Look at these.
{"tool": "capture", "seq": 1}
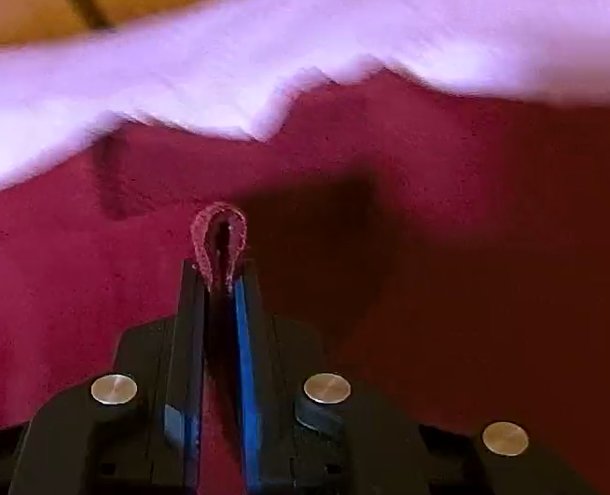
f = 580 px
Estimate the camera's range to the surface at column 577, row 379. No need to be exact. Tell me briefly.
Approximately 168 mm.
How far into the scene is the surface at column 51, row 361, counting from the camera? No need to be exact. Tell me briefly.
Roughly 216 mm from the viewpoint.
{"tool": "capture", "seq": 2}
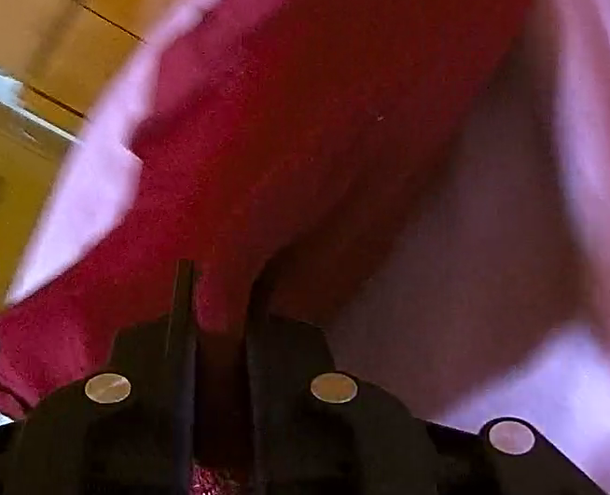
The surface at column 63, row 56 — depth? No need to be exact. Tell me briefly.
It's roughly 1090 mm from the lens.
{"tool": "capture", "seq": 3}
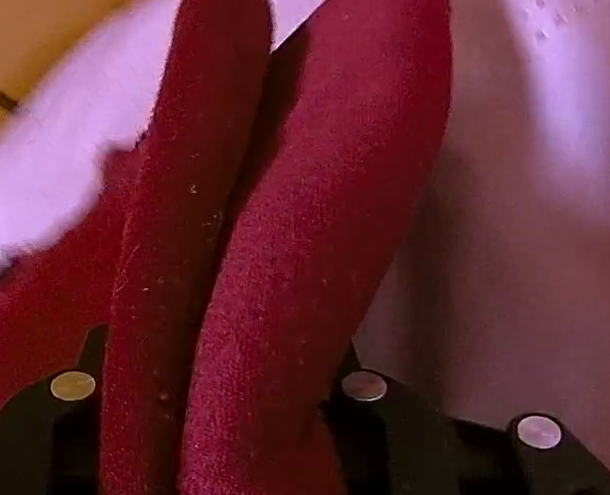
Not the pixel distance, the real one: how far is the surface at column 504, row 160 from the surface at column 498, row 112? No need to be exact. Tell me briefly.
It comes to 19 mm.
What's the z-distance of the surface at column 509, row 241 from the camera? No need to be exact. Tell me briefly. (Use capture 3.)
It's about 174 mm away.
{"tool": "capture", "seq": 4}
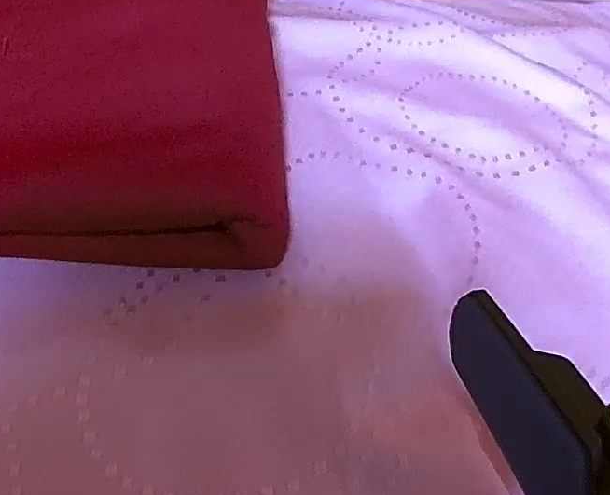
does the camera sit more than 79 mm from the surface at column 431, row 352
Yes.
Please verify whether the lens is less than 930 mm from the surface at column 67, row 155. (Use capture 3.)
Yes.
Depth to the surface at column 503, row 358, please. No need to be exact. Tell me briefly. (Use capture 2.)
Somewhere near 171 mm.
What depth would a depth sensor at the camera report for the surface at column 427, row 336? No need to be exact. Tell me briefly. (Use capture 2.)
About 194 mm.
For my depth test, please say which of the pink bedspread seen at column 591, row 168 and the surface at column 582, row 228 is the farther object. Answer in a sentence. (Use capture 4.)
The pink bedspread seen at column 591, row 168 is the farther one.
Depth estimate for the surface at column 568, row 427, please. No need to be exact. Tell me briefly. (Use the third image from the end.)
Close to 144 mm.
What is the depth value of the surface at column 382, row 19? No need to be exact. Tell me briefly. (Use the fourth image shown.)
That's 373 mm.
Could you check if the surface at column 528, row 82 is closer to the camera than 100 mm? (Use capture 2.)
No.
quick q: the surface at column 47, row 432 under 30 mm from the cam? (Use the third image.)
No.
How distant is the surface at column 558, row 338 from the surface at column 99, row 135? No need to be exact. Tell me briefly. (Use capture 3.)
Roughly 337 mm in a straight line.
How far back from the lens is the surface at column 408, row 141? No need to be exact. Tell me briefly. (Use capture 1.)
It's about 212 mm away.
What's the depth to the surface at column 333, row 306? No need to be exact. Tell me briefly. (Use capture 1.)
Depth: 202 mm.
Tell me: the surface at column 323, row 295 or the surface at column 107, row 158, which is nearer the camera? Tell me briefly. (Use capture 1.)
The closer one is the surface at column 323, row 295.
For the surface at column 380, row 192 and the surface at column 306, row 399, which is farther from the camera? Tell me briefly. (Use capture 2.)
The surface at column 380, row 192 is further away.
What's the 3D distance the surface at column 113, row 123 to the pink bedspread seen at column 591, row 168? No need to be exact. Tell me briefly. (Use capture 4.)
approx 222 mm
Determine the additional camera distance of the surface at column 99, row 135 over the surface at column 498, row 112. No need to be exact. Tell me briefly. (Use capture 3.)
The surface at column 99, row 135 sits 196 mm further back.
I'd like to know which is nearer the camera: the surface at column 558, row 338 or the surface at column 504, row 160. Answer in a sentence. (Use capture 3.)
The surface at column 558, row 338 is closer to the camera.
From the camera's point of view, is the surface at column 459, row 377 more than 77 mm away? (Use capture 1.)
Yes.
